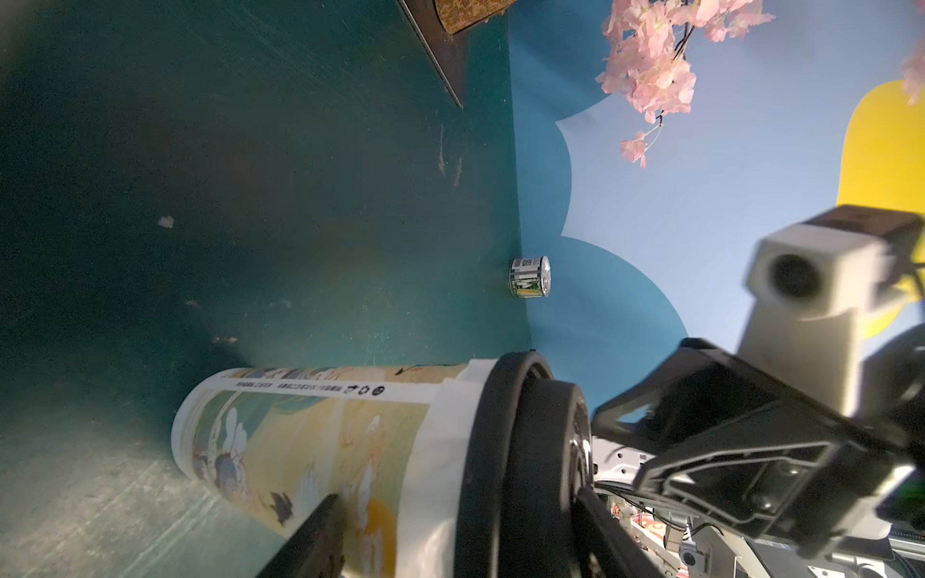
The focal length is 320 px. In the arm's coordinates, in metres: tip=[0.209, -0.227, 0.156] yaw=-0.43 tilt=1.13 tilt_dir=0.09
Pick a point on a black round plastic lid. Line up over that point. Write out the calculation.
Black round plastic lid: pixel (506, 449)
Spot straight below the gripper: (204, 407)
Offset right in the image ≈ -0.008 m (measured in the arm's xy plane; from this camera angle, the point appears right of the landing spot)
Offset up in the image ≈ 0.016 m (measured in the arm's xy plane; from this camera angle, the point appears below the landing spot)
Image right, in the arm's axes = (cos(yaw), sin(yaw)) = (cos(-0.43), sin(-0.43)) = (0.909, -0.417)
Image up, in the arm's axes = (-sin(yaw), cos(yaw)) = (0.417, 0.909)
Move = offset right × image right + offset up × image up = -0.008 × (0.909, -0.417) + 0.016 × (0.417, 0.909) = (-0.001, 0.018) m
Target = tip + move = (0.209, -0.227) + (-0.001, 0.018) = (0.208, -0.209) m
Distance to move = √((-0.001)² + 0.018²) = 0.018 m
Lined up before the move (within 0.02 m)? 0.018 < 0.02, so yes
